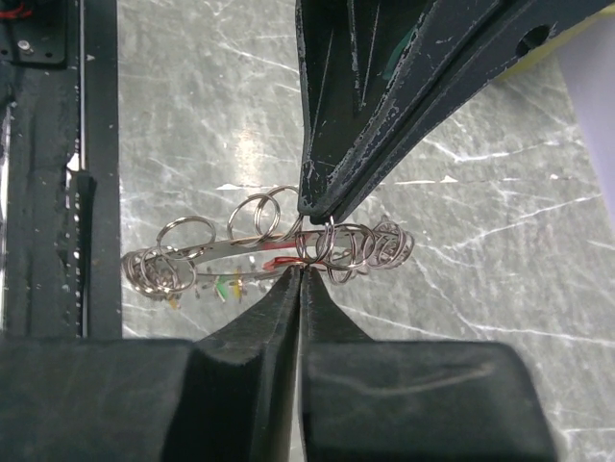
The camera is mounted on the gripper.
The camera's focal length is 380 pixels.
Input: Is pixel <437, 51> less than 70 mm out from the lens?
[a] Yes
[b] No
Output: [b]
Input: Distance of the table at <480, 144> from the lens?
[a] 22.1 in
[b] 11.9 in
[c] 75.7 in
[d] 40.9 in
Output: [a]
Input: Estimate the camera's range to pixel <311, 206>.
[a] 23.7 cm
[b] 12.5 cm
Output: [b]
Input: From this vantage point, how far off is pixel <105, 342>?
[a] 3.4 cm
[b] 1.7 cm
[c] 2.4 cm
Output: [a]
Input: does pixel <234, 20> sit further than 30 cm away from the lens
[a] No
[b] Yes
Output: [b]
